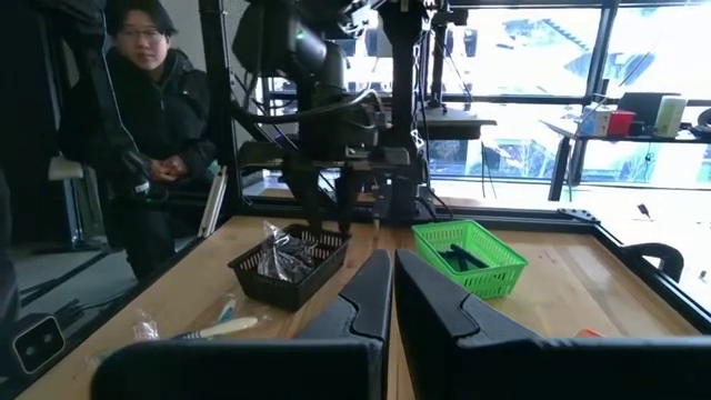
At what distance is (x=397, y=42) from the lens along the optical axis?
59.7 cm

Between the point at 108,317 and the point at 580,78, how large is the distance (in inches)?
145.05

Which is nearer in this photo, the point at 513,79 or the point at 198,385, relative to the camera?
the point at 198,385

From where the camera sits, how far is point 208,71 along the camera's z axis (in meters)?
0.665

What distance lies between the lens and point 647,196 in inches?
125.48

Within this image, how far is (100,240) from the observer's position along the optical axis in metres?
2.303

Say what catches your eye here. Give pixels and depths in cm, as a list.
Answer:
- seated person [149, 122]: 131.0 cm

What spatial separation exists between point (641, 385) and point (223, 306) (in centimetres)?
49.9

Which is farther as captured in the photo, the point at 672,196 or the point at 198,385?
the point at 672,196

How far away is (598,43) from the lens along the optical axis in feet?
9.885

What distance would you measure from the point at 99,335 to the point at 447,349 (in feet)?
1.630

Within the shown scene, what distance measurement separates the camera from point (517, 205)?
0.797 m

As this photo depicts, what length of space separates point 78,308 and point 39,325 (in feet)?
0.190

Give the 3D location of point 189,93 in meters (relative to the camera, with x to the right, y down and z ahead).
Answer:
(-0.701, -0.427, 1.444)

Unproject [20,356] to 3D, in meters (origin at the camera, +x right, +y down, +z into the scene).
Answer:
(-0.329, 0.151, 0.343)

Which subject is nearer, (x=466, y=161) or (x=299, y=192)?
(x=299, y=192)

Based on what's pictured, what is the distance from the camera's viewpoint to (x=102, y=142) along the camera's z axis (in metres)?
0.770

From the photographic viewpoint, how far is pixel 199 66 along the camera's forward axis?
60.25 inches
